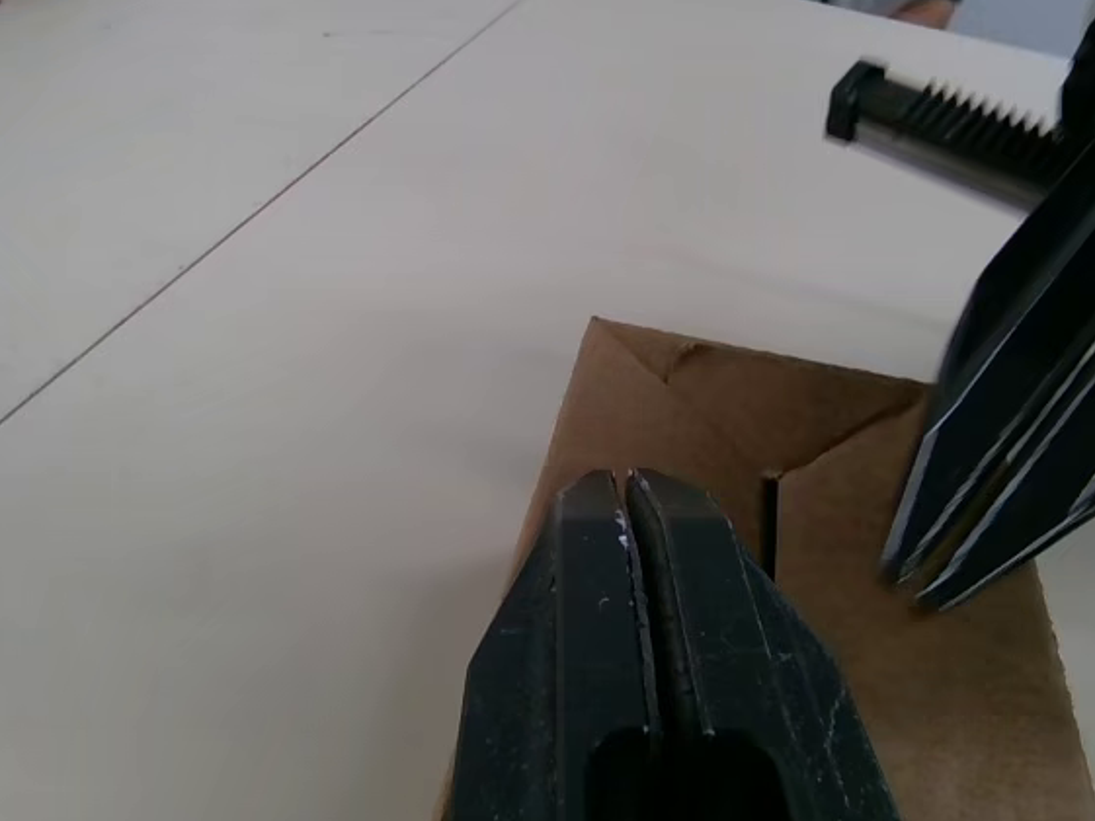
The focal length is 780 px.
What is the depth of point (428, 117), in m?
0.334
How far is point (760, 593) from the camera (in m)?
0.067
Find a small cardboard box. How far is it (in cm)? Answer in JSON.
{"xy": [963, 697], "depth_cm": 8.7}
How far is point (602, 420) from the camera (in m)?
0.117
